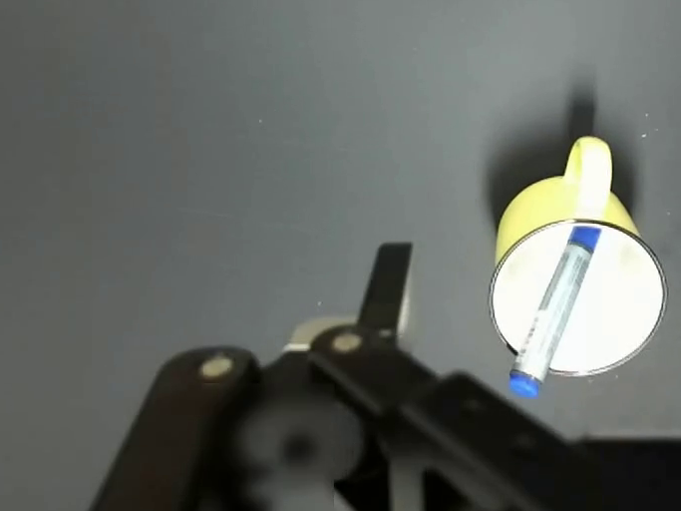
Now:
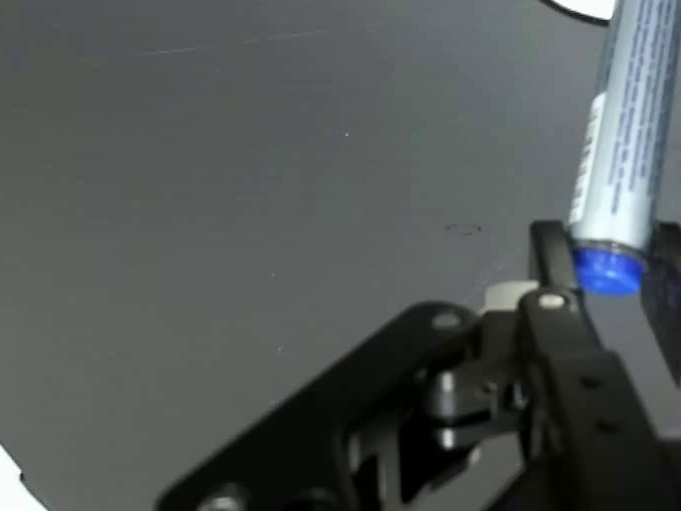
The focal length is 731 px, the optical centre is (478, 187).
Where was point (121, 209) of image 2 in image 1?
[101, 312]
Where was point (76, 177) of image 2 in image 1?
[73, 279]
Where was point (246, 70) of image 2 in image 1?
[265, 242]
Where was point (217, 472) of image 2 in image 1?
on the gripper
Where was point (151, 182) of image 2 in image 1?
[141, 298]
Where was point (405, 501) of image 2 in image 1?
on the gripper
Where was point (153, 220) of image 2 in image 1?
[126, 327]
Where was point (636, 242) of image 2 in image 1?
moved
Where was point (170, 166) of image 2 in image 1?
[166, 291]
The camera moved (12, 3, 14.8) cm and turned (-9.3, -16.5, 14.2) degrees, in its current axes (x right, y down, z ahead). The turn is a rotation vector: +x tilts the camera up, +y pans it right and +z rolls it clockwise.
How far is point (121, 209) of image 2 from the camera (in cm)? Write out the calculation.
Same point in image 1: (101, 312)
Lens distortion: small
With the camera's turn undone = (101, 312) rotated by (9.3, 16.5, -14.2) degrees = (365, 241)
Shift in x = 365 - 121 = 244 px
Pixels from centre = 365 - 478 = -113 px
Depth = (focal length * move right - pixels from centre * move ahead) / shift = (731 * 12 - (-113) * 14.8) / 244 = (8772 - (-1672.4)) / 244 = 10444.4 / 244 = 42.8 cm
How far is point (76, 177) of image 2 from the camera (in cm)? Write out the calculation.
Same point in image 1: (73, 279)
Lens distortion: small
With the camera's turn undone = (73, 279) rotated by (9.3, 16.5, -14.2) degrees = (334, 218)
Shift in x = 334 - 76 = 258 px
Pixels from centre = 334 - 478 = -144 px
Depth = (focal length * move right - pixels from centre * move ahead) / shift = (731 * 12 - (-144) * 14.8) / 258 = (8772 - (-2131.2)) / 258 = 10903.2 / 258 = 42.3 cm
